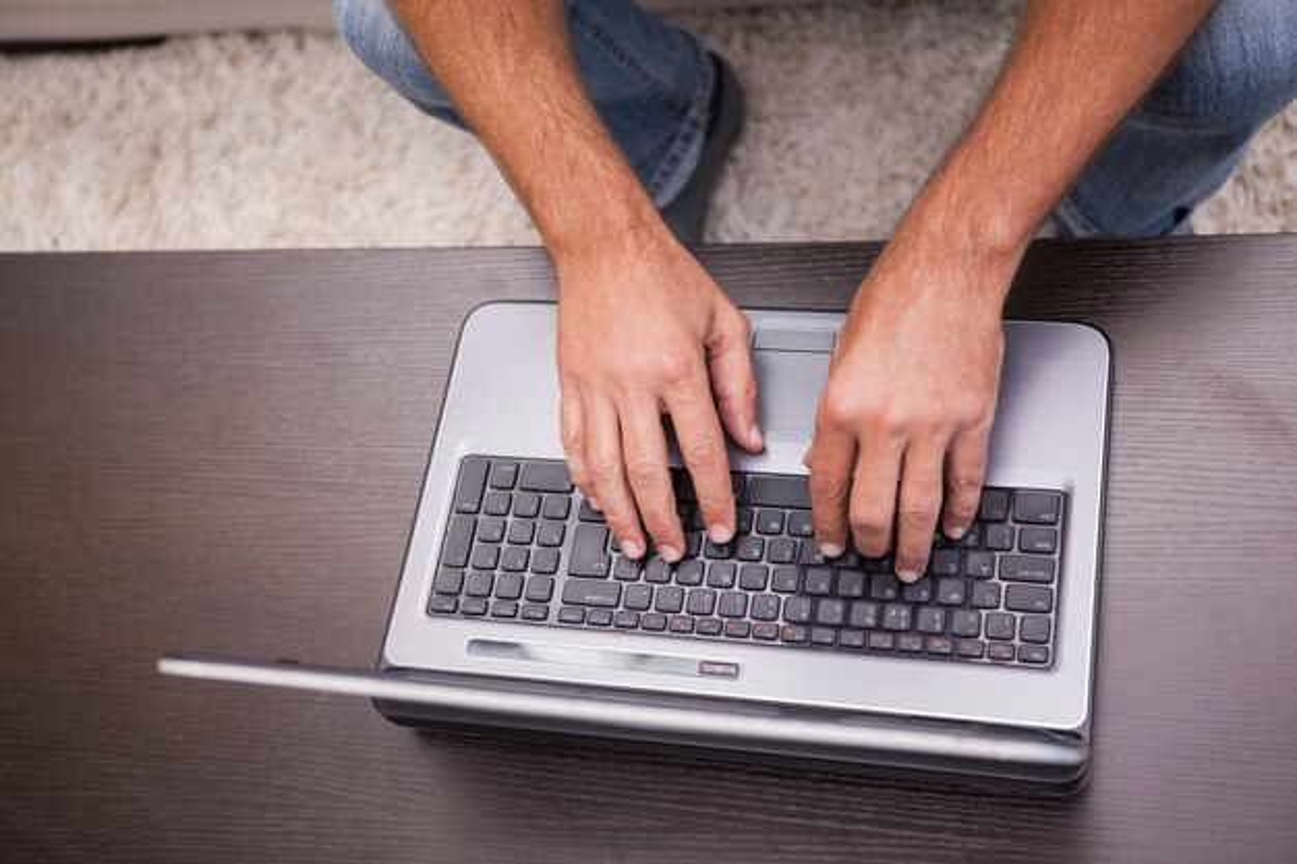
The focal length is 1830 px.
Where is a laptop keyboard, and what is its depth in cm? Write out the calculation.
Position in the image: (751, 574)
Edges: (446, 543), (1055, 599)
Apparent span = sqrt((1055 - 446)^2 + (599 - 543)^2) = 612 px
Physical span: about 34.0 cm
Distance from the camera = focal length * physical span / apparent span = 1830 * 34.0 / 612 = 101.7 cm
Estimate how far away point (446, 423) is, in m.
1.11
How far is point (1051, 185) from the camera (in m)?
1.02
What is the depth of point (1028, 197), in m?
1.02
